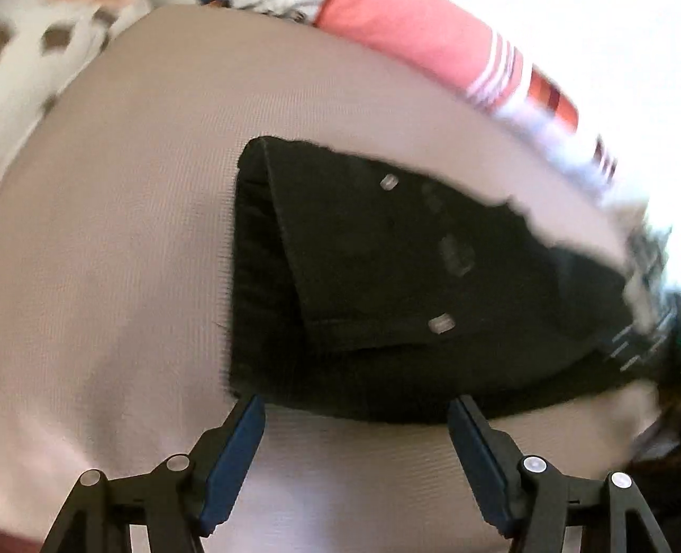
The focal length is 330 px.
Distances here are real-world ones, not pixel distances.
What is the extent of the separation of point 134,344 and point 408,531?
0.682 feet

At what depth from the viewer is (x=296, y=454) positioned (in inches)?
6.44

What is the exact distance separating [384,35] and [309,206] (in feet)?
1.396

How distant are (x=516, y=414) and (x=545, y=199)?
1.376 feet

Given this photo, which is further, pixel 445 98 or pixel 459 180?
pixel 445 98

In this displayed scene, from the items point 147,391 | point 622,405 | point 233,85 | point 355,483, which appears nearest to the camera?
point 147,391

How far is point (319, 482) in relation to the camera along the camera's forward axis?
160 millimetres

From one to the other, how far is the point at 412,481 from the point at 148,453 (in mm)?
164

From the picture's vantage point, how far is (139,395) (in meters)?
0.144

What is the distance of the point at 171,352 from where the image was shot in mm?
162

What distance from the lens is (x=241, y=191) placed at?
0.708 feet

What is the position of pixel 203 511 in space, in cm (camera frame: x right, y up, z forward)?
(-3.3, -5.4, 5.7)

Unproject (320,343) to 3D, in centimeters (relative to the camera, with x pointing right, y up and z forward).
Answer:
(-1.1, -3.7, 17.9)

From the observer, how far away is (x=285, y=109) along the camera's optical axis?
11.46 inches

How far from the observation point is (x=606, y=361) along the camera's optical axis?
29.9 cm

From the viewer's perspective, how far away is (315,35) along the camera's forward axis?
0.403m

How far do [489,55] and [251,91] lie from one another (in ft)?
1.413

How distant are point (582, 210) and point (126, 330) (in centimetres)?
83.9

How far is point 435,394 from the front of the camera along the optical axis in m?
0.203

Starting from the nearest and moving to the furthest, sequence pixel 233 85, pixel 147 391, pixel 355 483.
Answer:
pixel 147 391, pixel 355 483, pixel 233 85

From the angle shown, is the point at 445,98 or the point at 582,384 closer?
the point at 582,384

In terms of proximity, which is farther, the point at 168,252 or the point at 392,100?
the point at 392,100

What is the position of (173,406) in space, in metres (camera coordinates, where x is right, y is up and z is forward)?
(-0.091, -0.067, 0.150)
